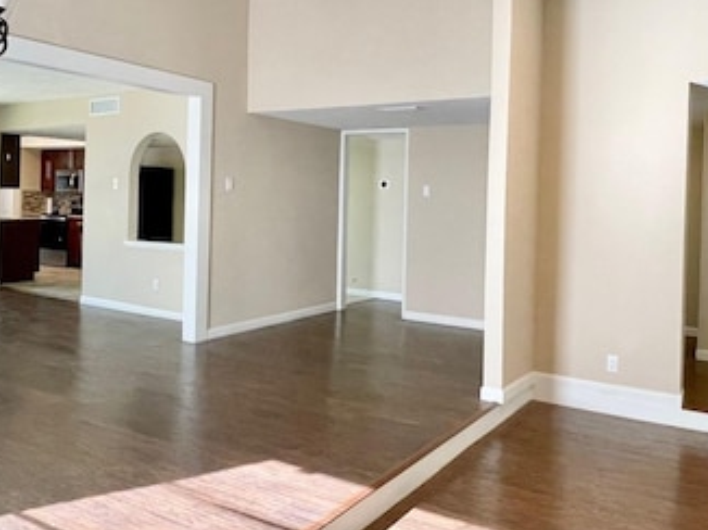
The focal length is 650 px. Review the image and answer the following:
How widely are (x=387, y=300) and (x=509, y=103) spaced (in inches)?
183

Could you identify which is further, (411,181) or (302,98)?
(411,181)

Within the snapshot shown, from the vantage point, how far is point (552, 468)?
366 centimetres

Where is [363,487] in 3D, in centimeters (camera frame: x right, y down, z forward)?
(6, 103, 316)

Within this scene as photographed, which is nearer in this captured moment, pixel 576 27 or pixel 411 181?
pixel 576 27

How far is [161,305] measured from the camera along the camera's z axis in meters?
7.50

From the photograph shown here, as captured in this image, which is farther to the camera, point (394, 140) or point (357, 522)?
point (394, 140)

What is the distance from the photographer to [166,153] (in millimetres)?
9290

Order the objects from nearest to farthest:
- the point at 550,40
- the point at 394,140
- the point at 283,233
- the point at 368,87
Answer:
the point at 550,40, the point at 368,87, the point at 283,233, the point at 394,140

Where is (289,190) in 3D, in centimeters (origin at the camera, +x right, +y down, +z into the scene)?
(-66, -82, 693)

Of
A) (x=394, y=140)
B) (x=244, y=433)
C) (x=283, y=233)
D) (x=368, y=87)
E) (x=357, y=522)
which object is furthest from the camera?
(x=394, y=140)

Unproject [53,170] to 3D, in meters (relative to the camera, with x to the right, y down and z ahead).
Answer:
(-6.25, -2.05, 13.96)

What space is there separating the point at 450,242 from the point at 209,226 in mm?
2544

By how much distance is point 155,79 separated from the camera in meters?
5.46

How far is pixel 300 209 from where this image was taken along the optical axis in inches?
279

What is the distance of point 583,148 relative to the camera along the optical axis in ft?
14.8

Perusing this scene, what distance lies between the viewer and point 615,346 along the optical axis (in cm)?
453

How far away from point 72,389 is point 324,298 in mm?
3314

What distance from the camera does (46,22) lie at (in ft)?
15.0

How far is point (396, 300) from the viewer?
8.50 m

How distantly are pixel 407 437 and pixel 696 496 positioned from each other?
1527 millimetres

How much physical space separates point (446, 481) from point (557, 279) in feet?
6.14

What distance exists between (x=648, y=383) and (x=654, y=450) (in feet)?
2.07
